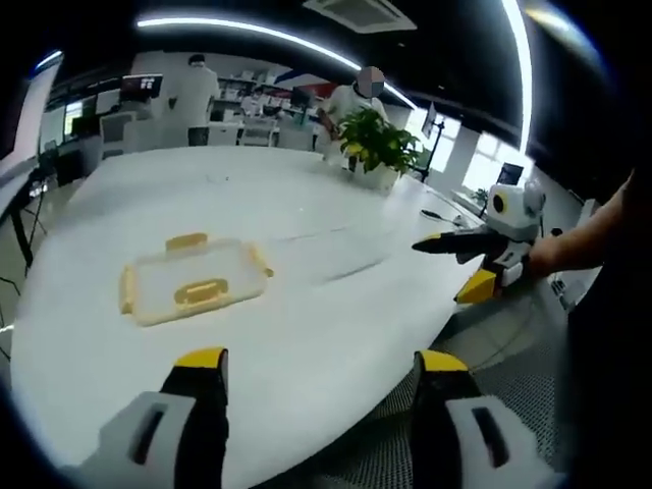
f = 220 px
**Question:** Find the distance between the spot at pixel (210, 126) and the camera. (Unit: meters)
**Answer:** 2.275 meters

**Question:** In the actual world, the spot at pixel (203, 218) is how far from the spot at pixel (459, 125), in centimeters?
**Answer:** 623.0 centimeters

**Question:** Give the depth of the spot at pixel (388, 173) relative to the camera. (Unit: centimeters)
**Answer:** 79.2 centimeters

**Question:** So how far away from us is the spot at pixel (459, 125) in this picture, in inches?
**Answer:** 159.7 inches

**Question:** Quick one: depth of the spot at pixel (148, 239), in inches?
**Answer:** 10.2 inches

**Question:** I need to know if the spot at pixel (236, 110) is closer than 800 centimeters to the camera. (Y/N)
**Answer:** Y

